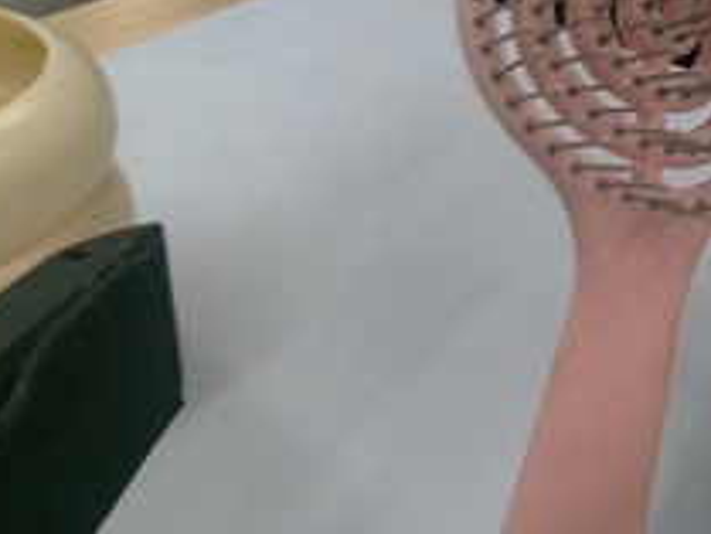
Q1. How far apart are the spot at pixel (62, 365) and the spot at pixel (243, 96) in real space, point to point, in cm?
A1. 32.7 cm

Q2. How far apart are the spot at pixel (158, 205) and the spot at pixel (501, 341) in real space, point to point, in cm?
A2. 15.3 cm

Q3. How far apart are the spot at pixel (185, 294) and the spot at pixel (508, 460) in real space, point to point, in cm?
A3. 13.0 cm

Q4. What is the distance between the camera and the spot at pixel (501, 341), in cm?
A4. 26.2 cm

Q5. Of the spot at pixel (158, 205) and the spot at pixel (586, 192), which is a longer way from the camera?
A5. the spot at pixel (158, 205)

